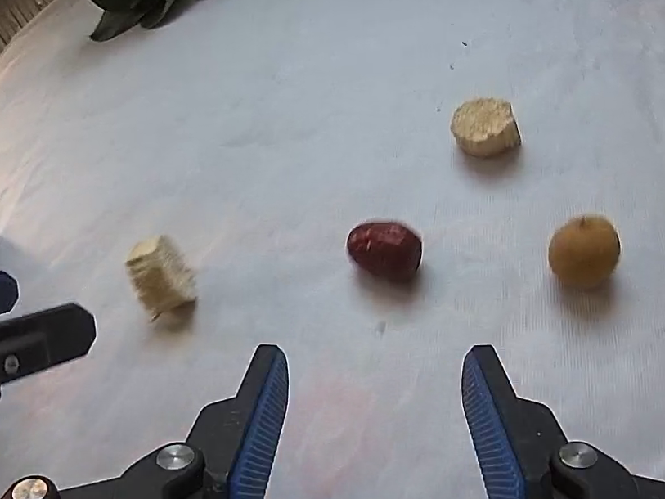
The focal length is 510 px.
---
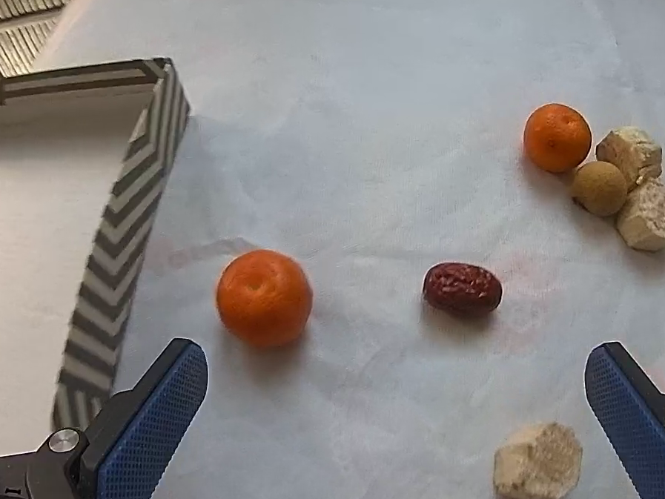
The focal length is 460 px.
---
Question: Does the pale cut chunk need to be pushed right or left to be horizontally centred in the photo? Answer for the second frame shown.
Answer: Left

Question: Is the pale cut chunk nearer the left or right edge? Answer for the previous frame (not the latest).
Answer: Left

